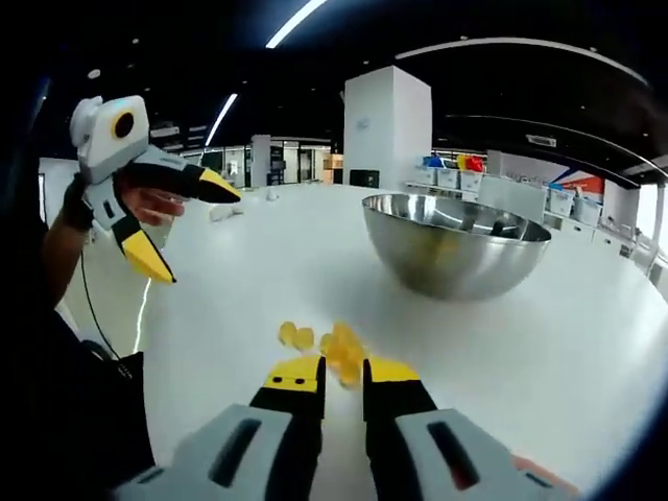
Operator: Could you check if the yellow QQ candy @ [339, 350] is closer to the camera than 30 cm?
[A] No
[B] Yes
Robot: B
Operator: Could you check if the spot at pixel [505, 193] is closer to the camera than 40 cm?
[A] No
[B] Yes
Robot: A
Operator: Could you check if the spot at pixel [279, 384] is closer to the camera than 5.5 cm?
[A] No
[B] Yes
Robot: A
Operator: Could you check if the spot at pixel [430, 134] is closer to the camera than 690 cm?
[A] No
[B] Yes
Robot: B
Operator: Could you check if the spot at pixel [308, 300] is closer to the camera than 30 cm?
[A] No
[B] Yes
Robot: B
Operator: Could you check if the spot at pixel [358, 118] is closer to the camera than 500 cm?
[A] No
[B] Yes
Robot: B
